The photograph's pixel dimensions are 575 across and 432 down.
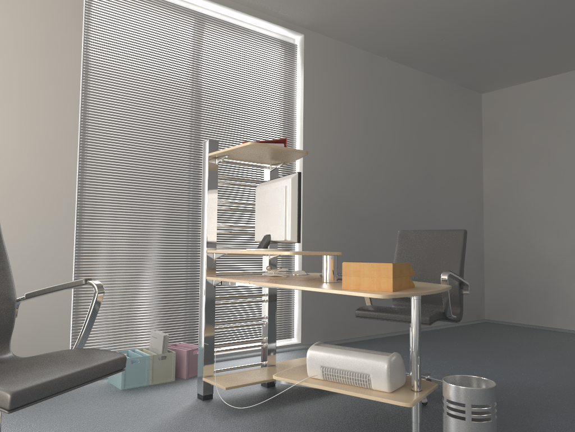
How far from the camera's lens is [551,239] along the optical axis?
5.84 metres

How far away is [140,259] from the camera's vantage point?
3699 millimetres

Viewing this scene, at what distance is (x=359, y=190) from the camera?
5.10 meters

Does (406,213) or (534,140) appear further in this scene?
(534,140)

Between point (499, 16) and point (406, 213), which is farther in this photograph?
point (406, 213)

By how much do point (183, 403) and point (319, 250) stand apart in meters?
2.18

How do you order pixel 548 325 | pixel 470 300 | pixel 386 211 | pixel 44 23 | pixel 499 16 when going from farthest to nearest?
pixel 470 300 > pixel 548 325 > pixel 386 211 > pixel 499 16 > pixel 44 23

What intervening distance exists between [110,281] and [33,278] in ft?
1.70

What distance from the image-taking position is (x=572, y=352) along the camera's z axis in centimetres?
448

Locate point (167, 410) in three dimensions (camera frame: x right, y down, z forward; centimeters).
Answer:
(-67, 108, 276)

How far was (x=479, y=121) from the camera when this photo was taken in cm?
658

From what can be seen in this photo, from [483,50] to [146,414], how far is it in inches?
185

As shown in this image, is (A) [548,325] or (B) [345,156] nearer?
(B) [345,156]

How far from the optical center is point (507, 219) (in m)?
6.27

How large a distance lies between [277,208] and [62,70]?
185 cm

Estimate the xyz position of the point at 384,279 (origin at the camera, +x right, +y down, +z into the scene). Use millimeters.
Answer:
(401, 260, 2050)

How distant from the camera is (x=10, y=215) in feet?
10.3

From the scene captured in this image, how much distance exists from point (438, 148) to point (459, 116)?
0.64 meters

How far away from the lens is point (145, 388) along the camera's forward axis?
3.18m

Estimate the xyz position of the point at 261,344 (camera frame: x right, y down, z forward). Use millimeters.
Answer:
(-167, 841, 3262)

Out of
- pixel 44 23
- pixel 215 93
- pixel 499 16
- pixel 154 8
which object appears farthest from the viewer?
pixel 499 16

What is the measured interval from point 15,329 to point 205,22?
273 centimetres

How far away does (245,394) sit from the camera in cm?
310
